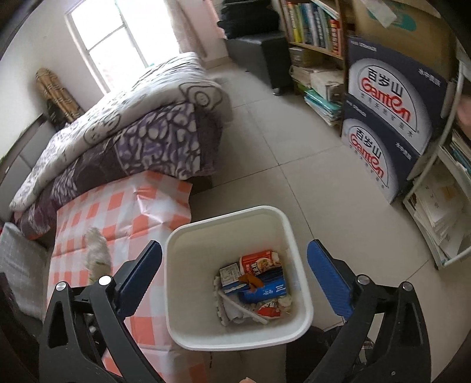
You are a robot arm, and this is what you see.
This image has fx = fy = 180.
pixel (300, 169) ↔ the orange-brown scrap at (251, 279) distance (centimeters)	44.2
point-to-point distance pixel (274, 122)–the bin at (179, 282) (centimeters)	83.5
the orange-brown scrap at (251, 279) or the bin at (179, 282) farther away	orange-brown scrap
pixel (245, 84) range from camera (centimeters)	126.9
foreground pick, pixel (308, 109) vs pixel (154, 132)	pixel (154, 132)
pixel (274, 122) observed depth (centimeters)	87.2
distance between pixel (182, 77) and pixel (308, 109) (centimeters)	68.6
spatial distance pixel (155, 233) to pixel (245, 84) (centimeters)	134.9
